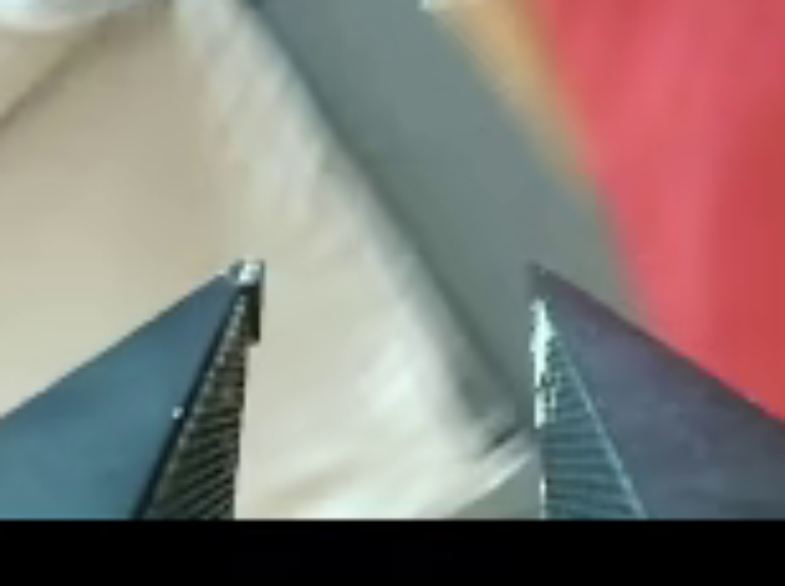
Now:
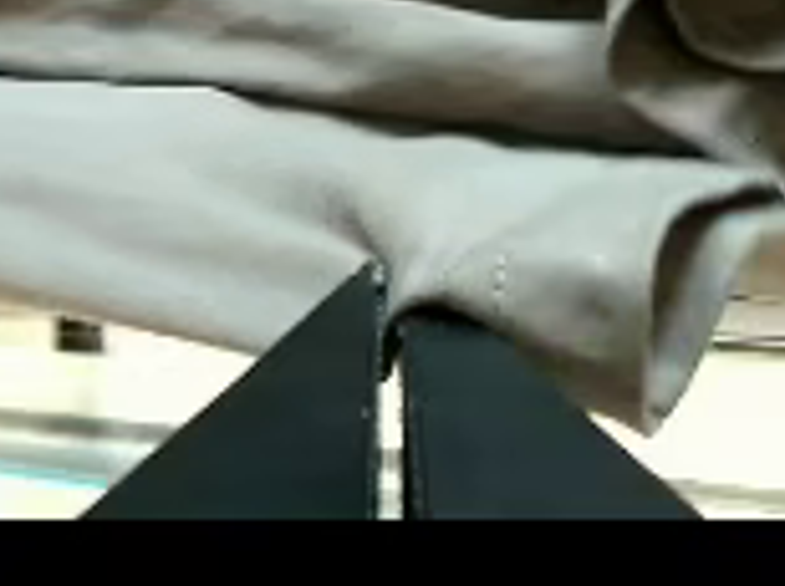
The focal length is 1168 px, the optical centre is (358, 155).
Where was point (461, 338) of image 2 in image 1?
on the gripper
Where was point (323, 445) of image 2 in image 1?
on the gripper
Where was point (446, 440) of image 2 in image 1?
on the gripper
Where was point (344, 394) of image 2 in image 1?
on the gripper
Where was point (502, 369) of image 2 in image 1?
on the gripper
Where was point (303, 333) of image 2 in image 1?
on the gripper
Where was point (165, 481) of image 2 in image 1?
on the gripper
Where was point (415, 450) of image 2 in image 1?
on the gripper
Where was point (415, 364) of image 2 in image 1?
on the gripper
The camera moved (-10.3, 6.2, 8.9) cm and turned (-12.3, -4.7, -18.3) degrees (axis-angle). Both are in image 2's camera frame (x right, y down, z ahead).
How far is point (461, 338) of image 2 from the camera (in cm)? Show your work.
In image 1: it moves with the camera, so can't triangulate
Depth by eye ≈ 14.0 cm
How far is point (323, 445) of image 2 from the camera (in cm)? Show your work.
In image 1: it moves with the camera, so can't triangulate
Depth by eye ≈ 11.3 cm
